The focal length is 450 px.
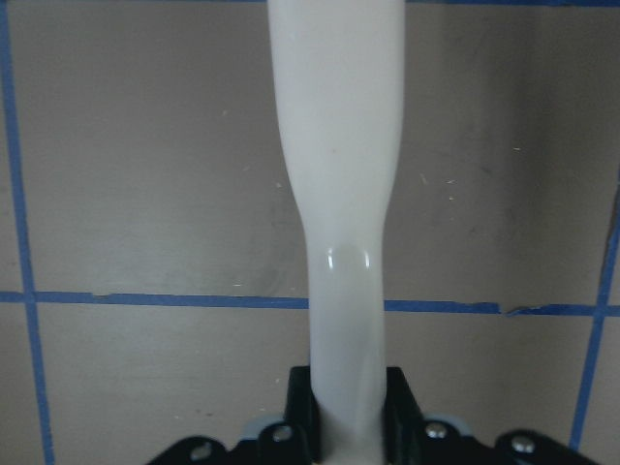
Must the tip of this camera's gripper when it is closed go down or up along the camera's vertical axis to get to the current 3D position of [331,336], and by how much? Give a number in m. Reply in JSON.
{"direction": "up", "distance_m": 0.025}

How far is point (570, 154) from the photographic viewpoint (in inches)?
13.11

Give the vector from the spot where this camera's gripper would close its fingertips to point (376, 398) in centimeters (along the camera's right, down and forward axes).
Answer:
(0.9, -0.5, -1.6)

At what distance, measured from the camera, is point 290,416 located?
0.409 feet

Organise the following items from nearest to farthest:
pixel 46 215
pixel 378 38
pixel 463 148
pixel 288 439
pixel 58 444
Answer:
pixel 288 439 → pixel 378 38 → pixel 463 148 → pixel 46 215 → pixel 58 444

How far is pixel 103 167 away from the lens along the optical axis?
34.7 centimetres

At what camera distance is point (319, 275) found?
14.9 centimetres

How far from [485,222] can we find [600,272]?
10.2 cm

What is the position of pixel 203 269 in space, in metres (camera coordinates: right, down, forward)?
(-0.087, 0.029, 0.366)

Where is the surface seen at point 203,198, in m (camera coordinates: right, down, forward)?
(-0.084, -0.028, 0.351)

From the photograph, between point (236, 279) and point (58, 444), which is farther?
point (58, 444)

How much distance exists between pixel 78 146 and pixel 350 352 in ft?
0.969

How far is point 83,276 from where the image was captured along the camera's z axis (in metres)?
0.371

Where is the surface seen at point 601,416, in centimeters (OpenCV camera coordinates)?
(25.1, 15.8, 38.8)

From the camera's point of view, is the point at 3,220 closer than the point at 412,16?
No

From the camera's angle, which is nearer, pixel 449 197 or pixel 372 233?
pixel 372 233

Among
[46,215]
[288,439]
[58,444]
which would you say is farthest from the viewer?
[58,444]

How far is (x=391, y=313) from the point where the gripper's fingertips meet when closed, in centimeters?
21.7

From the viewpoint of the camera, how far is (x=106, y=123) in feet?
1.112

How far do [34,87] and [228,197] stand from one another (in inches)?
6.46

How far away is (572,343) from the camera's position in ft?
1.220

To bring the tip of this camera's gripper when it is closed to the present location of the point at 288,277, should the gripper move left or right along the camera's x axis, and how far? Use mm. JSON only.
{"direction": "left", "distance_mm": 31}

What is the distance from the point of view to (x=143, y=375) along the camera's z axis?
0.392 m

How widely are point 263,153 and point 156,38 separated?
11.1cm

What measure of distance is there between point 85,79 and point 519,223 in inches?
13.59

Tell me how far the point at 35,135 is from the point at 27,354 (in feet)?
0.623

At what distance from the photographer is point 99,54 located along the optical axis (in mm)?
327
